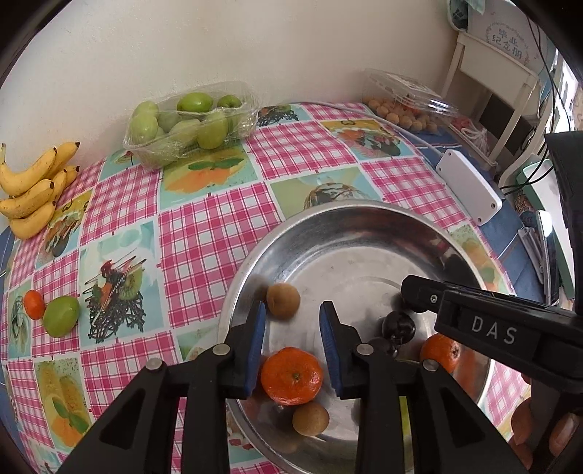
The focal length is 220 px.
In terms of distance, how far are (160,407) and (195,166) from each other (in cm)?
26.6

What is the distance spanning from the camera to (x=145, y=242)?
0.195 meters

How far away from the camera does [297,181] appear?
241 millimetres

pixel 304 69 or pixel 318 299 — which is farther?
pixel 304 69

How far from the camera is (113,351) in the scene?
14.0cm

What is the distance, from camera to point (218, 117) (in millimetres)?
229

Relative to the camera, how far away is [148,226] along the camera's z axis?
0.204 metres

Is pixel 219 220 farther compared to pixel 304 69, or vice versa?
pixel 304 69

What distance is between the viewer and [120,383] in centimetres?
12.7

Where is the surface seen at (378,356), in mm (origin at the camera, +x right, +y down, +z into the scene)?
(32, 39, 72)

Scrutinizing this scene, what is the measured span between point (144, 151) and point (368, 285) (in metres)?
0.284

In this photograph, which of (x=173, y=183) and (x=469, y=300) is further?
(x=173, y=183)

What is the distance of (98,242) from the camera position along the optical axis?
7.47 inches

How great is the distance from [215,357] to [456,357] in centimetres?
17.3

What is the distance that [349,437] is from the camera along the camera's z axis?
0.123 metres

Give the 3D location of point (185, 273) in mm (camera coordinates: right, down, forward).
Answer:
(-94, 20, 183)

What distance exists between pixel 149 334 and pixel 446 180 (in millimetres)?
418
